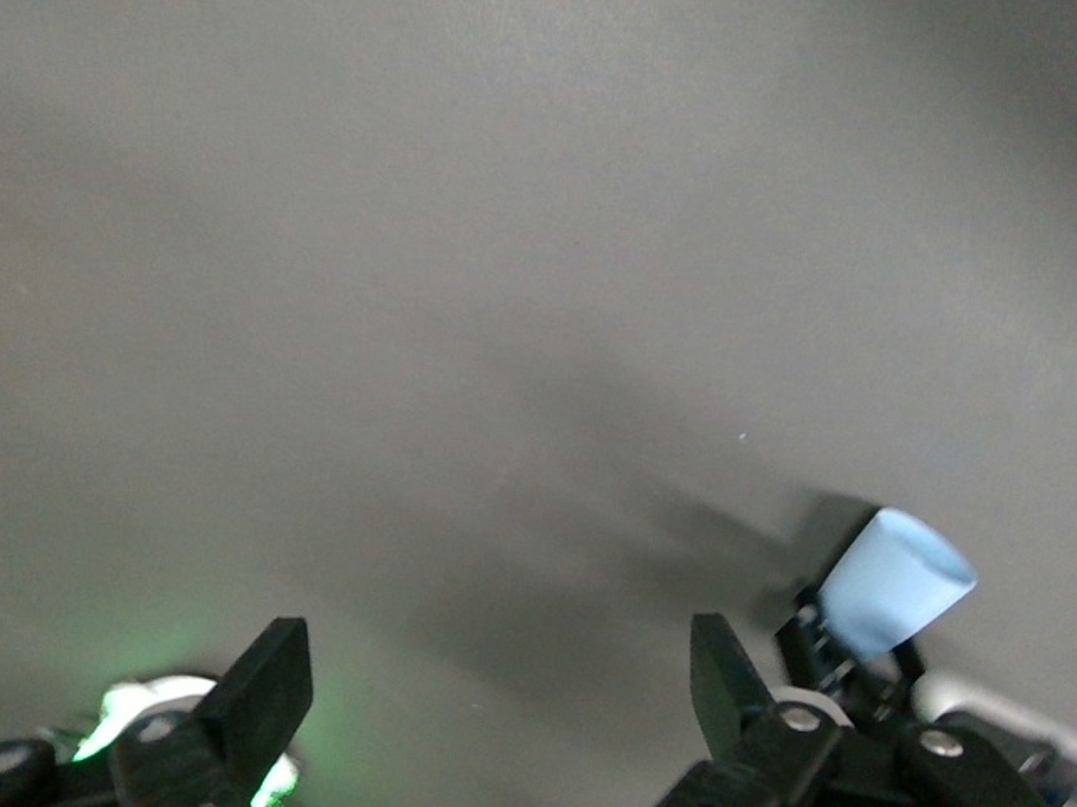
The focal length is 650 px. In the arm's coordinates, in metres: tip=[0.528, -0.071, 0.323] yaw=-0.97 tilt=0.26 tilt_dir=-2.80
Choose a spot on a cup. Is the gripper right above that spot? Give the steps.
Cup: pixel (899, 575)
Where the gripper would land: (558, 349)
Gap right in the picture ≈ 0.231 m
Gap up in the picture ≈ -0.142 m
Picture right, in the arm's axes = (cos(yaw), sin(yaw)) = (cos(-0.97), sin(-0.97)) = (0.565, -0.825)
Picture up, in the arm's axes = (-sin(yaw), cos(yaw)) = (0.825, 0.565)
Move = gap right · picture right + gap up · picture up = 0.231 · (0.565, -0.825) + (-0.142) · (0.825, 0.565) = (0.013, -0.271) m
Target = tip + move = (0.528, -0.071) + (0.013, -0.271) = (0.541, -0.342) m
Distance to move = √(0.013² + (-0.271)²) = 0.271 m
Lined up (within 0.02 m)? 0.271 ≥ 0.02, so no
